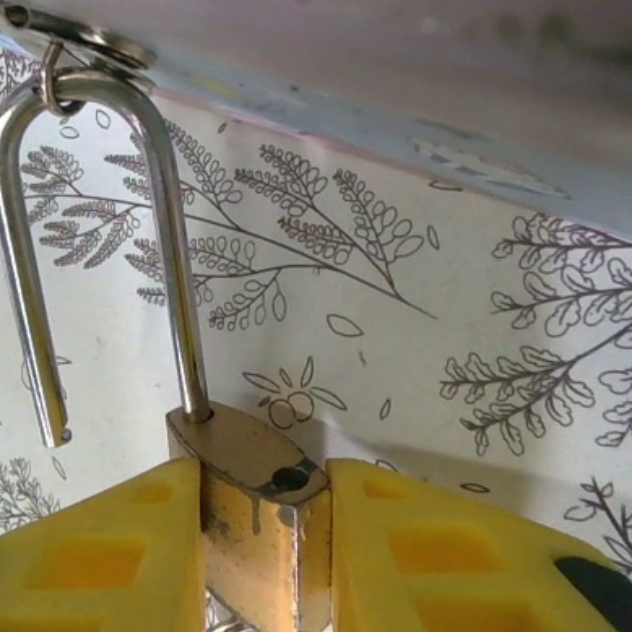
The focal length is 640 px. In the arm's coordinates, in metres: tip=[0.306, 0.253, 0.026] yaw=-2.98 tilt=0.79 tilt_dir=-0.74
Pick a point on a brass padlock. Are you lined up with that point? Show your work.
Brass padlock: at (255, 536)
Going straight down, the gripper lands at: (267, 493)
Gap right in the picture ≈ 0.002 m
Gap up in the picture ≈ -0.004 m
Picture right, in the arm's axes = (cos(yaw), sin(yaw)) = (cos(-2.98), sin(-2.98)) = (-0.987, -0.161)
Picture up, in the arm's axes = (-sin(yaw), cos(yaw)) = (0.161, -0.987)
Move = gap right · picture right + gap up · picture up = 0.002 · (-0.987, -0.161) + (-0.004) · (0.161, -0.987) = (-0.003, 0.004) m
Target = tip + move = (0.306, 0.253) + (-0.003, 0.004) = (0.303, 0.257) m
Length of the move = √((-0.003)² + 0.004²) = 0.005 m
Lined up (within 0.02 m)? 0.005 < 0.02, so yes
